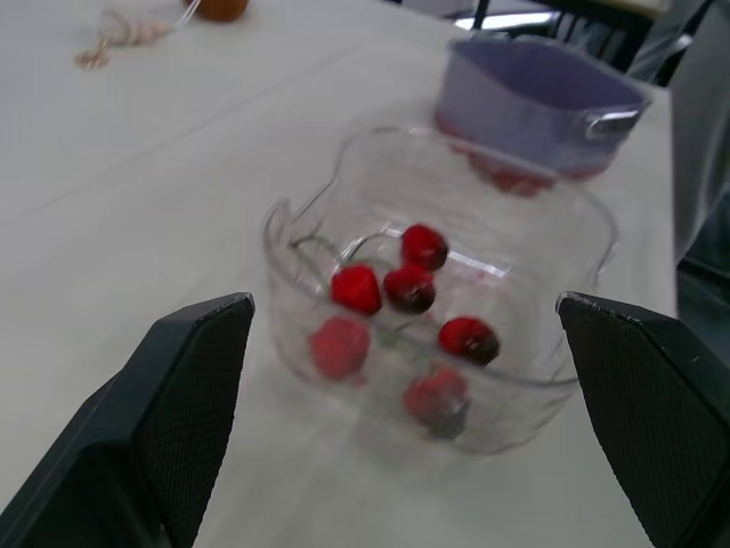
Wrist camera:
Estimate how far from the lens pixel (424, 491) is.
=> Somewhere near 19.0 cm.
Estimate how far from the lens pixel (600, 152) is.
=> Somewhere near 37.5 cm.
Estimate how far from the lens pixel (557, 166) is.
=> Somewhere near 36.5 cm.
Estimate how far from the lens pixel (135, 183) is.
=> Somewhere near 30.0 cm.
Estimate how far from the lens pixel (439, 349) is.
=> Somewhere near 23.6 cm.
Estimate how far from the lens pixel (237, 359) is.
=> Somewhere near 8.7 cm.
